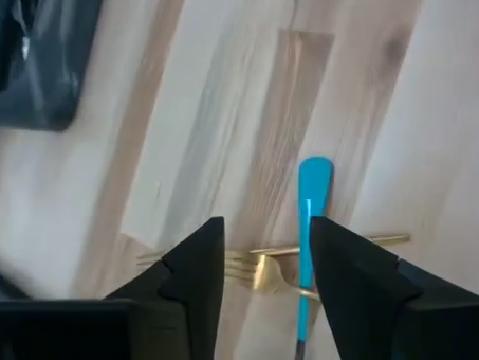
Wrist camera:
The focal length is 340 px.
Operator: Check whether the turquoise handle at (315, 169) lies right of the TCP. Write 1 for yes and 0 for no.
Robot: 1
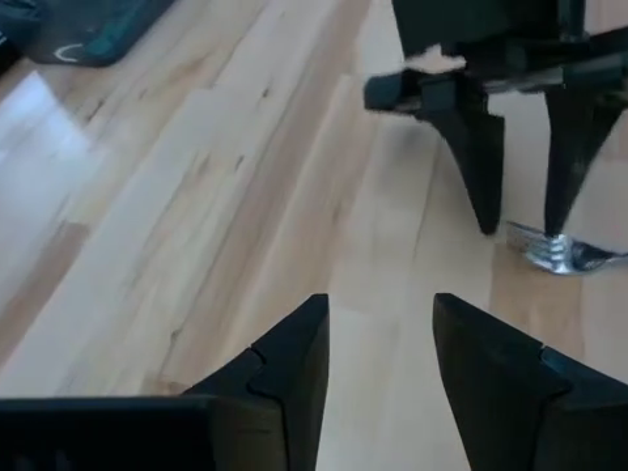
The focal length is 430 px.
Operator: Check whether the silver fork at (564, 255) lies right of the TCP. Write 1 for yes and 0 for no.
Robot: 1
